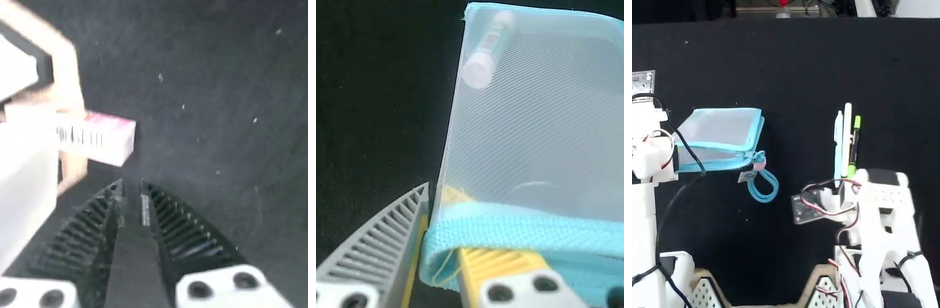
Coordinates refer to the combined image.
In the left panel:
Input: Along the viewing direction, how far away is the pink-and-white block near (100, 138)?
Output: The pink-and-white block near (100, 138) has a depth from the camera of 12.7 centimeters.
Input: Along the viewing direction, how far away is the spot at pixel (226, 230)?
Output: The spot at pixel (226, 230) has a depth from the camera of 15.1 centimeters.
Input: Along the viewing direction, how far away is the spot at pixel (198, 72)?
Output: The spot at pixel (198, 72) has a depth from the camera of 12.0 centimeters.
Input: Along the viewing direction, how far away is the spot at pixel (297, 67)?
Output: The spot at pixel (297, 67) has a depth from the camera of 11.3 centimeters.
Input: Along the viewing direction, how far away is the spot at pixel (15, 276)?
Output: The spot at pixel (15, 276) has a depth from the camera of 8.1 centimeters.
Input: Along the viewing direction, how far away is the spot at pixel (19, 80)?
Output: The spot at pixel (19, 80) has a depth from the camera of 12.5 centimeters.
